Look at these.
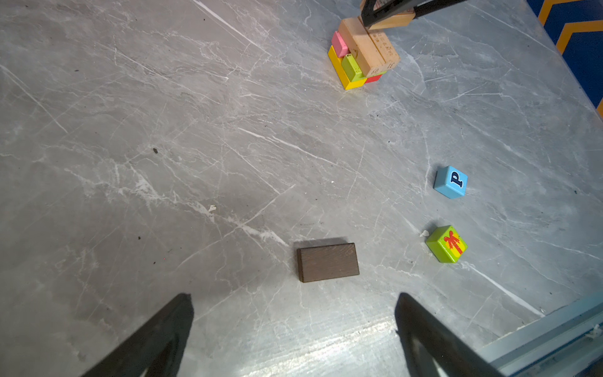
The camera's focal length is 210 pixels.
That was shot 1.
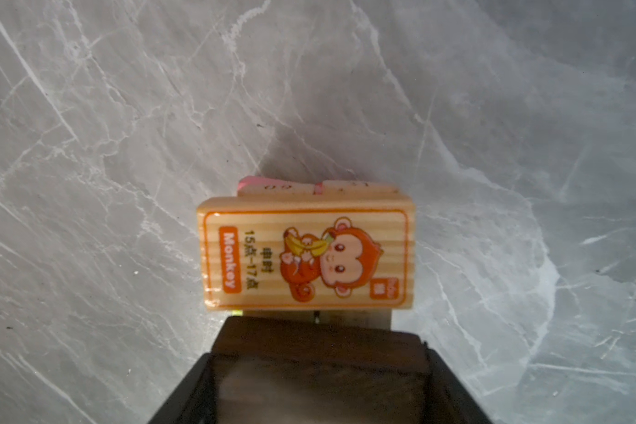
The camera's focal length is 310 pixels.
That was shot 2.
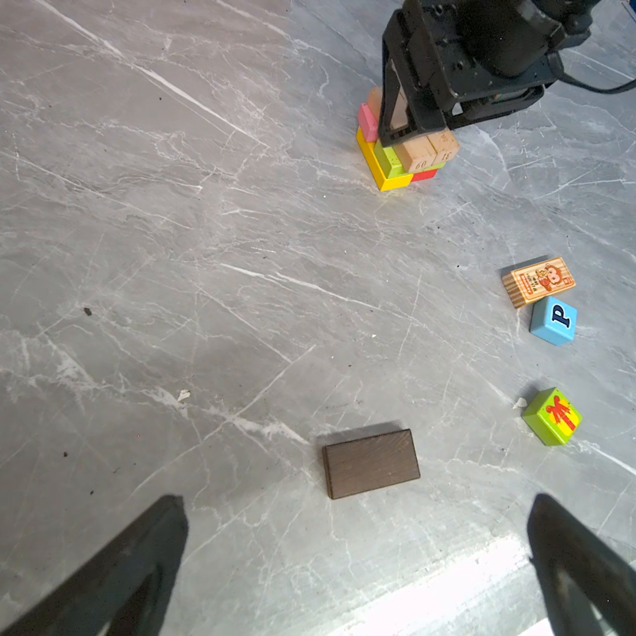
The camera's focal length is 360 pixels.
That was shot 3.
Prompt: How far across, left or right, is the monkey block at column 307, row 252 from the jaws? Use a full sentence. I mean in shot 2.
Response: The arm's lateral step to align the jaws with the monkey block at column 307, row 252 is 0.002m to the left.

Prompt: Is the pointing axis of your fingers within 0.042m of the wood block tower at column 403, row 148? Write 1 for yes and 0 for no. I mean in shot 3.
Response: 0

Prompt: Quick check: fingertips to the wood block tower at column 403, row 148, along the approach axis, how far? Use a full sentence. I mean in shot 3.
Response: Projected onto the approach axis, the distance from the fingertips to the wood block tower at column 403, row 148 comes to 0.256m.

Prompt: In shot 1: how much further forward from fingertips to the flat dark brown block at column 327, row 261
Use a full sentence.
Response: The remaining forward travel before the fingers are even with the flat dark brown block at column 327, row 261 is 0.094m.

